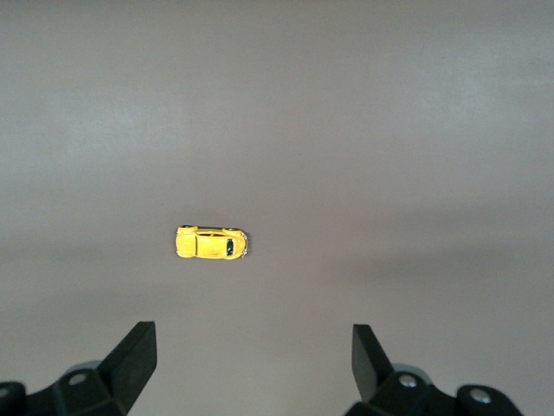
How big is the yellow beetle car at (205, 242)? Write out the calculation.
Physical size ≈ 10.6 cm
Opposite edges: (176, 241), (246, 244)
Apparent size = √((246 − 176)² + (244 − 241)²) = 70 px
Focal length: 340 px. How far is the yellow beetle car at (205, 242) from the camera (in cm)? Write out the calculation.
Depth = focal length × physical size ÷ apparent size = 340 × 10.6 ÷ 70 = 51.5 cm
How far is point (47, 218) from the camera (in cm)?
52.6
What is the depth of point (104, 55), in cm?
48.3
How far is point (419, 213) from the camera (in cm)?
50.9
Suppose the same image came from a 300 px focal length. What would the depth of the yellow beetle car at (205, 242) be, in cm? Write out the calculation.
Depth = focal length × physical size ÷ apparent size = 300 × 10.6 ÷ 70 = 45.4 cm
